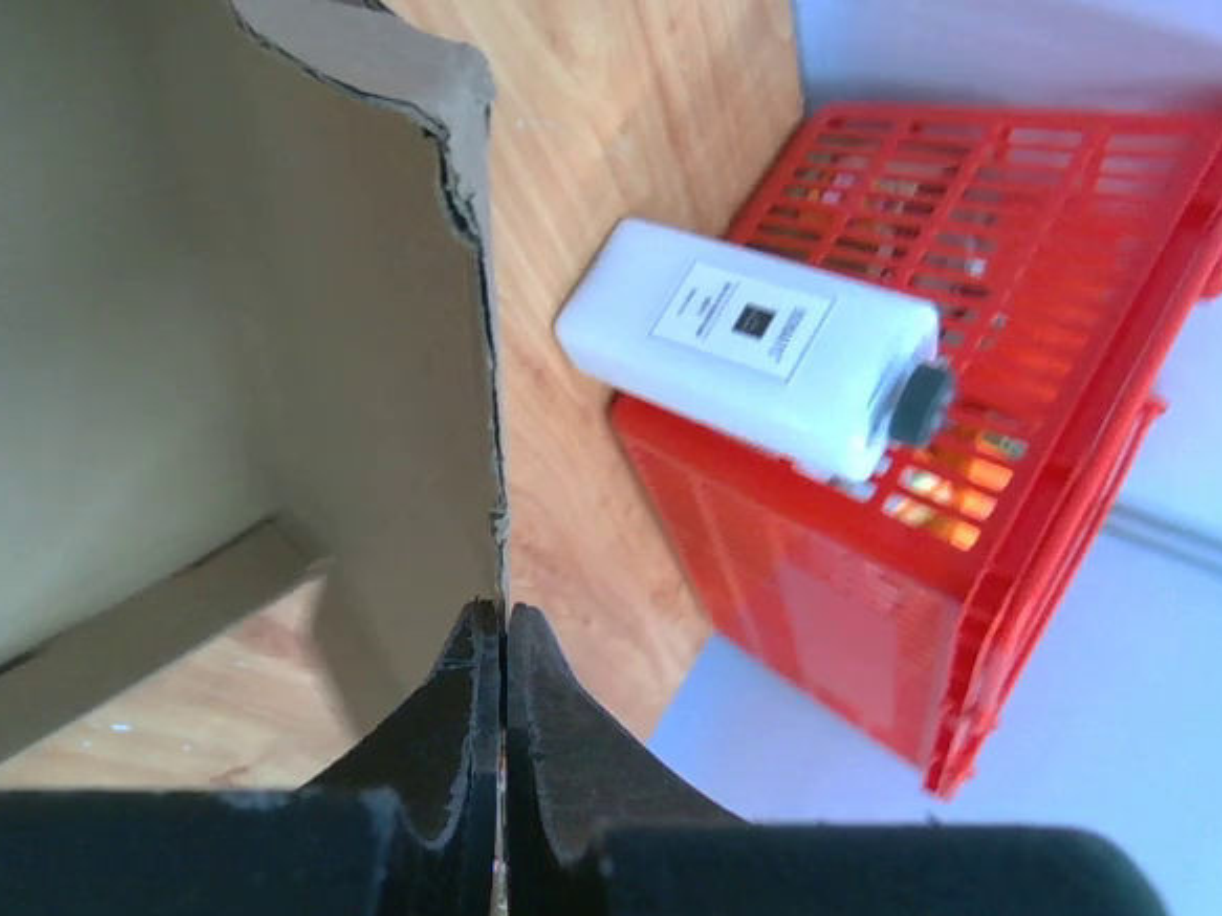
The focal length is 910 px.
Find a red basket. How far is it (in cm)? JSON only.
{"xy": [1053, 221], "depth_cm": 45.0}
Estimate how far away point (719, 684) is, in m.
0.896
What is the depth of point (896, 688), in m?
0.575
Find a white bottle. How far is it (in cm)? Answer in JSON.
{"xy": [770, 346], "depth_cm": 39.5}
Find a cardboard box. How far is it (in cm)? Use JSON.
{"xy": [53, 298], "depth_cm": 24.6}
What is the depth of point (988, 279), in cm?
45.0
